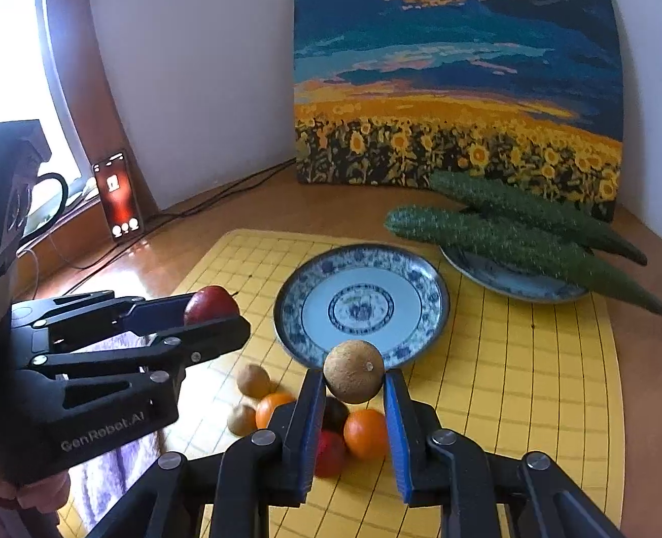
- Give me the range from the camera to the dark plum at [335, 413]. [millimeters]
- 179 mm
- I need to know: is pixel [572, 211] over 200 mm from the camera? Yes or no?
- yes
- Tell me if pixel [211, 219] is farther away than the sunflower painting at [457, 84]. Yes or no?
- yes
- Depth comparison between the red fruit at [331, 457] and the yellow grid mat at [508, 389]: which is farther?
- the yellow grid mat
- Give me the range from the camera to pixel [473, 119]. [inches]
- 14 in
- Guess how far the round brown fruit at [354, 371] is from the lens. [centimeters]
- 11 cm
